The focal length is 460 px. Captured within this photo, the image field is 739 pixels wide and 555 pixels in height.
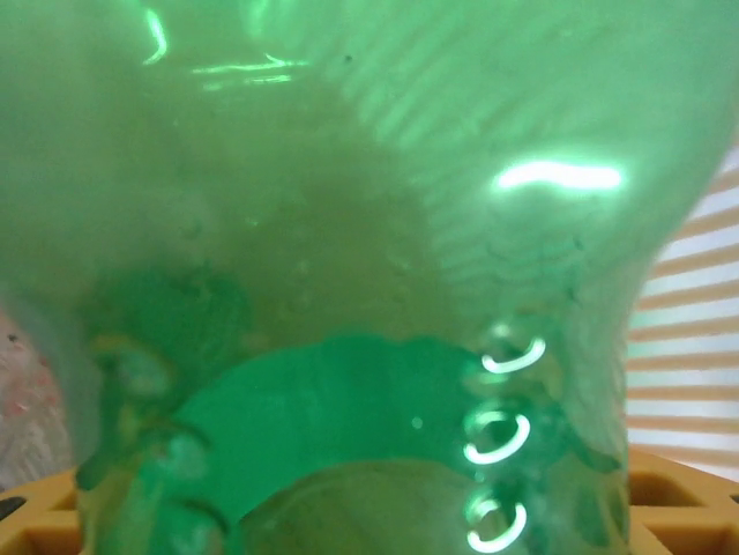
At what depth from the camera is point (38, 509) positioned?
62mm

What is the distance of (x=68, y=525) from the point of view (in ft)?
0.193

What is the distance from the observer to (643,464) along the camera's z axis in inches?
2.79
